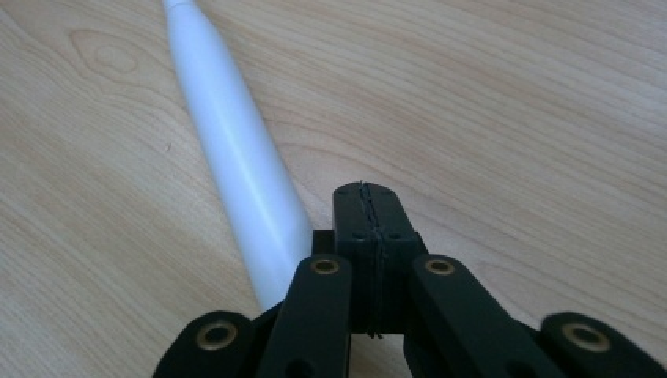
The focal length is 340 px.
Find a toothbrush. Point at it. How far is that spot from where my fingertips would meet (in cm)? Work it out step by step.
Where the fingertips would meet: pixel (359, 208), depth ≈ 11.2 cm
Toothbrush: pixel (236, 161), depth ≈ 12.7 cm
Ahead = object depth - fingertip depth = 12.7 - 11.2 = 1.5 cm
Right of the fingertips ≈ -4.4 cm
Down from the fingertips ≈ -1.7 cm
Total distance = √(ahead² + right² + down²) = √(1.5² + (-4.4)² + (-1.7)²) = 4.9 cm
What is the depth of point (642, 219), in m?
0.12
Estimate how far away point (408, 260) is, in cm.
7.7
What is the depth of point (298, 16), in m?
0.17
